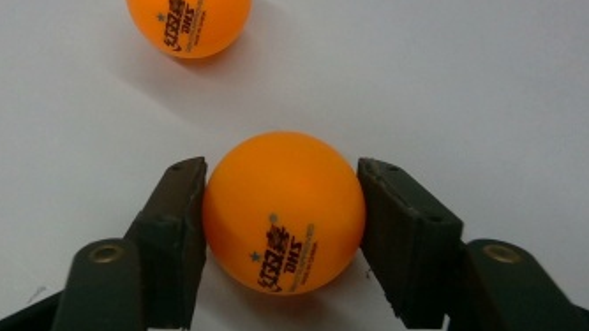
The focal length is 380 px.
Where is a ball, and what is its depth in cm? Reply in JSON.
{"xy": [283, 213], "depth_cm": 6.9}
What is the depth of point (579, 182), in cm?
12.3
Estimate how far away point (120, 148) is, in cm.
12.6
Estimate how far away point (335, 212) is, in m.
0.072
